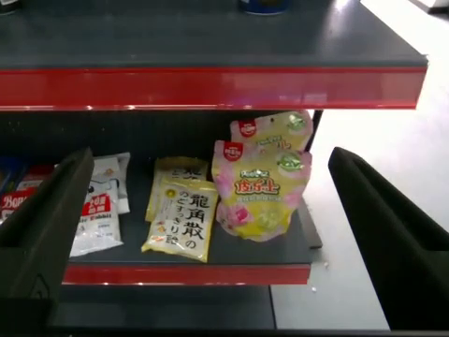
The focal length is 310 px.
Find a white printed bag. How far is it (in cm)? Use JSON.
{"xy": [187, 220], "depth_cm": 64.8}
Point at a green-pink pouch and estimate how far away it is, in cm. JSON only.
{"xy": [263, 187], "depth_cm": 56.7}
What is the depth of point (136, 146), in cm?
78.1
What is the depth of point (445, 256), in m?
0.08
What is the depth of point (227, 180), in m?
0.58
